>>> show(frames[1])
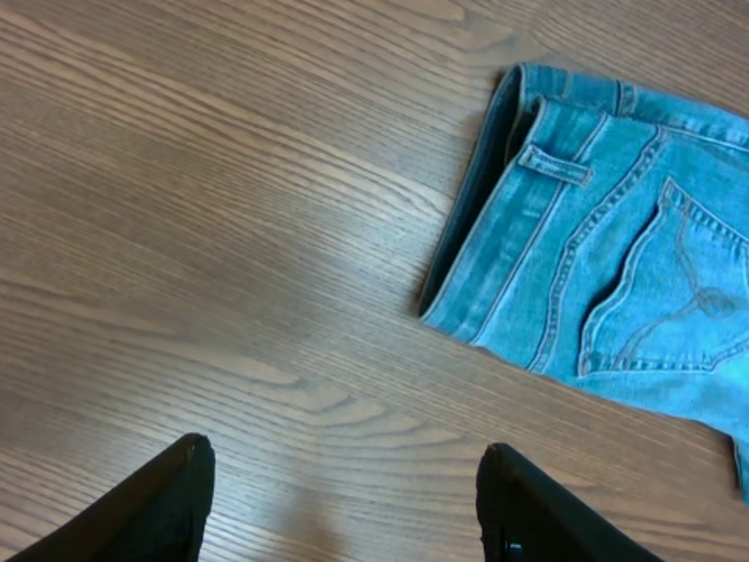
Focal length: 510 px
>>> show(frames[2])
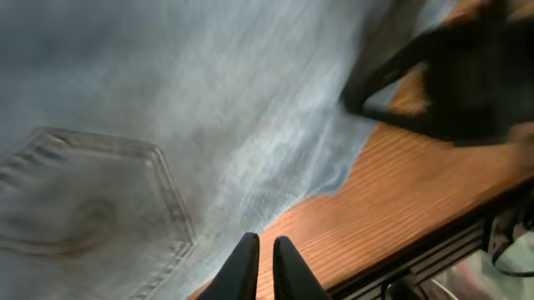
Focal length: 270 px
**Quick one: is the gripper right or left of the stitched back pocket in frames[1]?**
Left.

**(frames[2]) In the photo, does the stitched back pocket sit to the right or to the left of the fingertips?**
Left.

